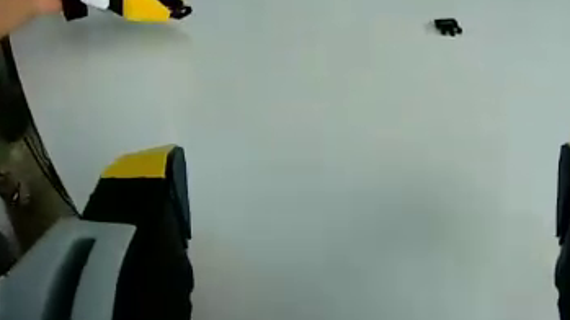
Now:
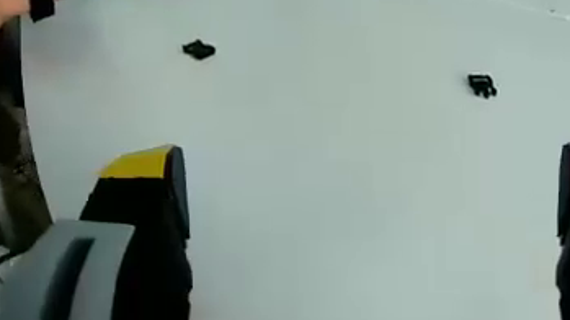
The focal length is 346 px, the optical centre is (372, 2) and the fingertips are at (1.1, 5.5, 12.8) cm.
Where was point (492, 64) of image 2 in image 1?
[458, 13]
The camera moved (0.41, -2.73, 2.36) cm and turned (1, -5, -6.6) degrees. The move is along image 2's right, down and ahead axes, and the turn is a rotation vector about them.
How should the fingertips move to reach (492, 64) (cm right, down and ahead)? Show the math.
In image 1: (458, 13)
Lens distortion: too large to triangulate
Depth by eye ~ 33.1 cm
Right of the camera ~ 12.1 cm
Down from the camera ~ 6.3 cm
From the fingertips = (right, down, depth) - fingertips = (12.1, 6.3, 33.1) - (1.1, 5.5, 12.8) = (11.0, 0.8, 20.3) cm
Is that point where the fingertips would close? no
